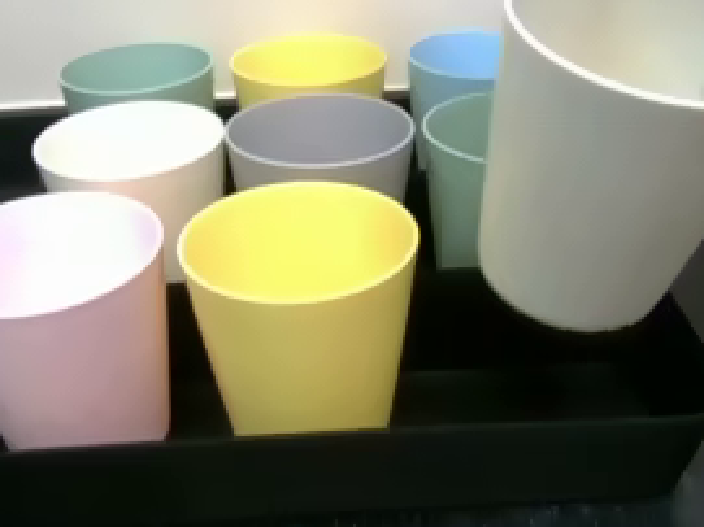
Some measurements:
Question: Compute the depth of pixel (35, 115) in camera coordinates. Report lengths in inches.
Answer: Its depth is about 19.8 inches.

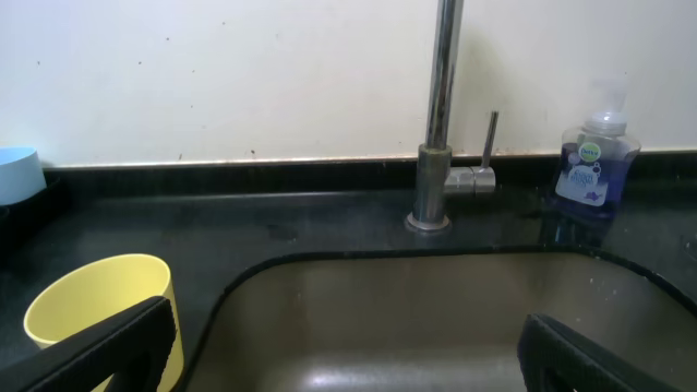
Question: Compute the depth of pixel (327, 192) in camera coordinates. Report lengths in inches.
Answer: Its depth is about 19.5 inches.

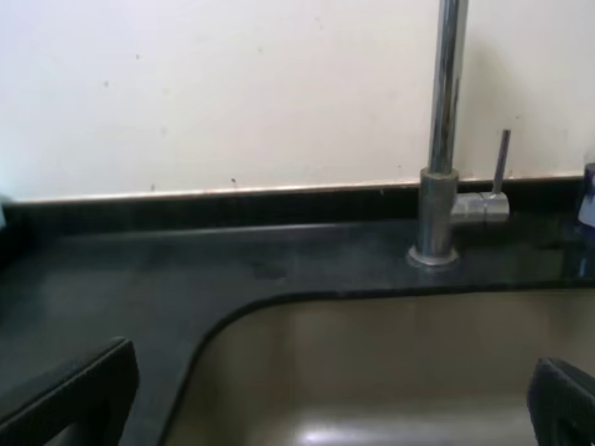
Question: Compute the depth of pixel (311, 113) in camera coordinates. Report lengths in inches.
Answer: Its depth is about 18.1 inches.

